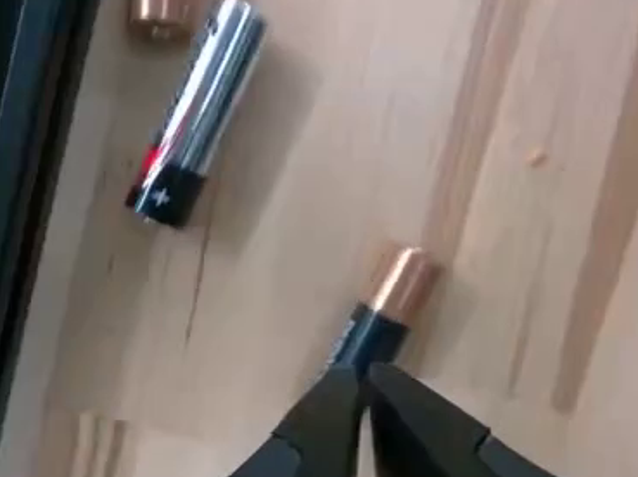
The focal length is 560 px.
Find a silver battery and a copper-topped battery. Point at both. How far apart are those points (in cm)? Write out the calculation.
Silver battery: at (194, 106), depth ~ 11.4 cm
Copper-topped battery: at (388, 308), depth ~ 13.3 cm
Offset across the image ~ 5.9 cm
Depth offset = 13.3 - 11.4 = 1.9 cm
Total distance = sqrt(offset across the image**2 + depth offset**2) = sqrt(5.9**2 + 1.9**2) = 6.2 cm
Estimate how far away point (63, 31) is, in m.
0.11
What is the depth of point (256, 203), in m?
0.13
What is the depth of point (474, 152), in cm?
13.4
